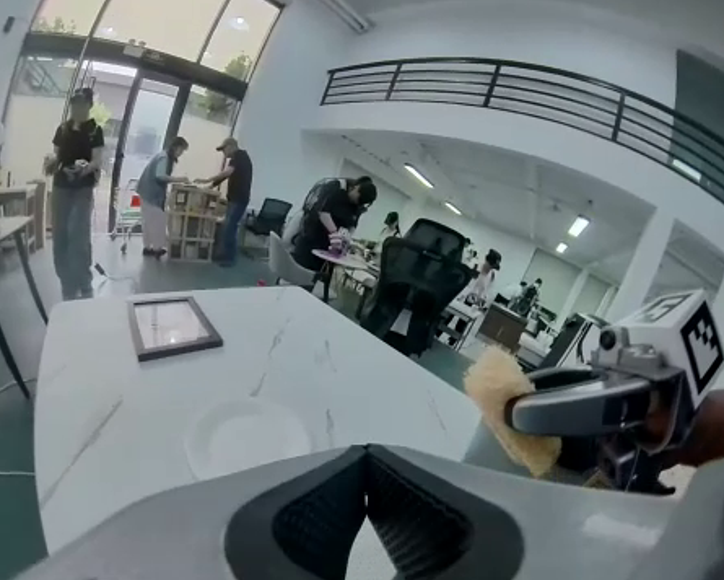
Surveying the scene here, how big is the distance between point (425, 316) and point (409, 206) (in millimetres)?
4316

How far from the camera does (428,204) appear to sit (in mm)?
5046

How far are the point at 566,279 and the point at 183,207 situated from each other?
6.406 metres

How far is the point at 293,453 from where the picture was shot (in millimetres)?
264

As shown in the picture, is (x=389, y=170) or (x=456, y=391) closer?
(x=456, y=391)

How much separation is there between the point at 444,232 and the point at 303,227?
134.7 centimetres

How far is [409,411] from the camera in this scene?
0.416 meters

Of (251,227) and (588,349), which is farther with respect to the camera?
(251,227)

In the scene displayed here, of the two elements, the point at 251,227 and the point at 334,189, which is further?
the point at 251,227

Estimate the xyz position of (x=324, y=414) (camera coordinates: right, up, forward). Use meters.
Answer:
(-0.061, -0.195, 0.352)

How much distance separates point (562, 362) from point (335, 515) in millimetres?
2162

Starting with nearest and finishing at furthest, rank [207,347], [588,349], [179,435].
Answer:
[179,435], [207,347], [588,349]

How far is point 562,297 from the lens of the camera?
410.0cm

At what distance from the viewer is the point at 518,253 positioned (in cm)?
461.7

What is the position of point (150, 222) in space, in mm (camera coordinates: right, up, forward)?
(-2547, 897, 2459)

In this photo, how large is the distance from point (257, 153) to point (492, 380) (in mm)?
4829

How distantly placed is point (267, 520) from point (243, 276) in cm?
321.8

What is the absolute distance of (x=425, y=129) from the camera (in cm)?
298.2

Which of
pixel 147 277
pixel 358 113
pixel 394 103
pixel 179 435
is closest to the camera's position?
pixel 179 435

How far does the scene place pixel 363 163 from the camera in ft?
16.837

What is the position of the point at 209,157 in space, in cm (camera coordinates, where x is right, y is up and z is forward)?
(-245.1, 221.1, 346.9)

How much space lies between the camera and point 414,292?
1.415 m

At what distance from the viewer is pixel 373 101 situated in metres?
3.465
